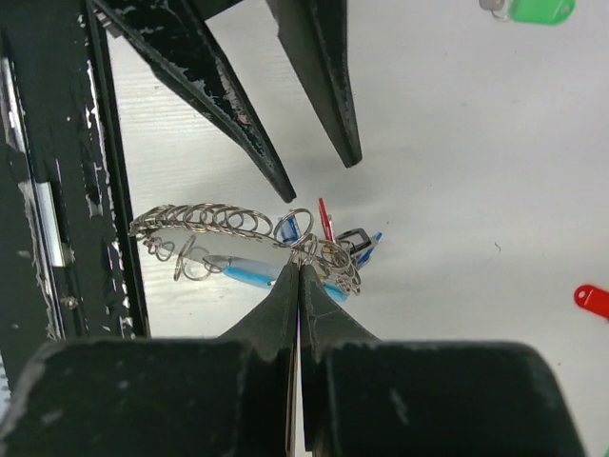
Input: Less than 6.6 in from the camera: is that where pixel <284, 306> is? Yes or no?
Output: yes
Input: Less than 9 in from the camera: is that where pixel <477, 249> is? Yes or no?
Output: no
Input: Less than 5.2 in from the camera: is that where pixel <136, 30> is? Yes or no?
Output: yes
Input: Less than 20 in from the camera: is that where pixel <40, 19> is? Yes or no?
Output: yes
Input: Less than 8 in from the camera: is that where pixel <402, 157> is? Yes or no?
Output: no
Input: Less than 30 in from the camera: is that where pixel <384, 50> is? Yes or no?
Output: yes
